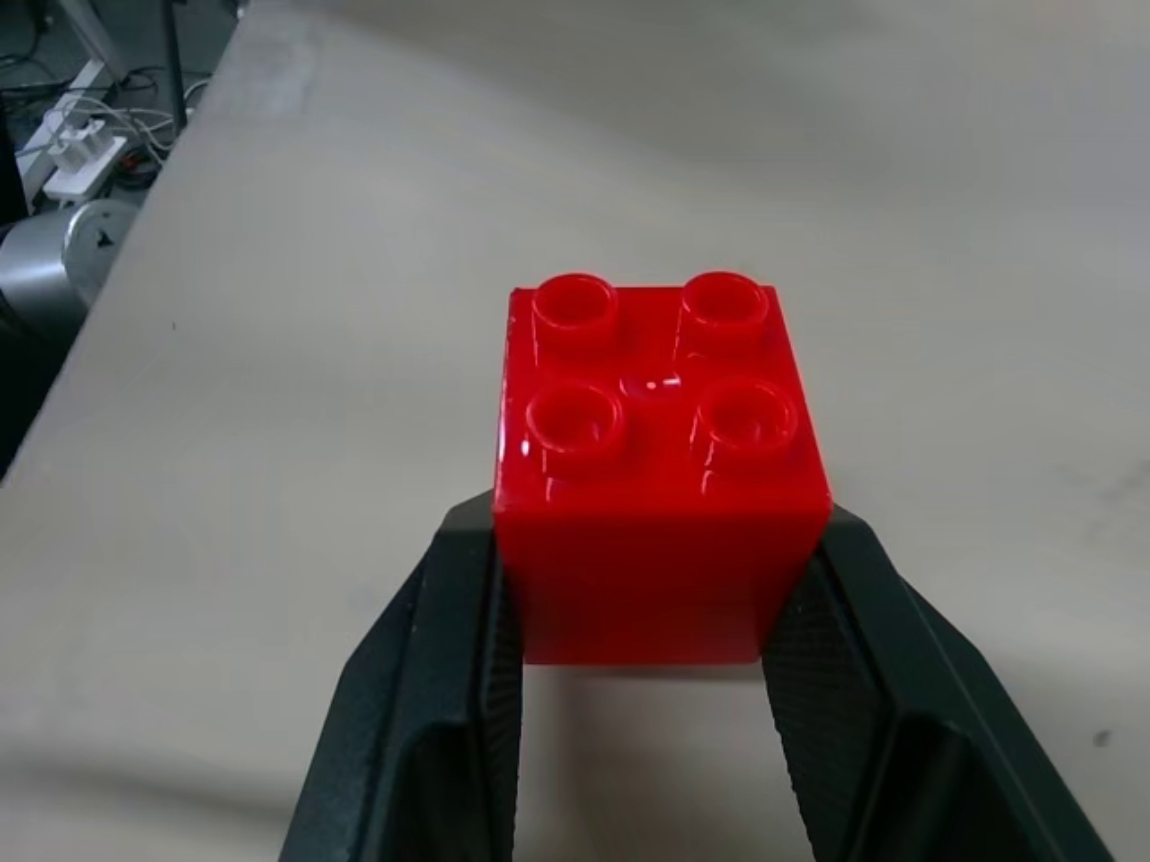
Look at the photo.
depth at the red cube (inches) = 2.7
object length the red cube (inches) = 1.8
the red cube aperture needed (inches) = 1.3
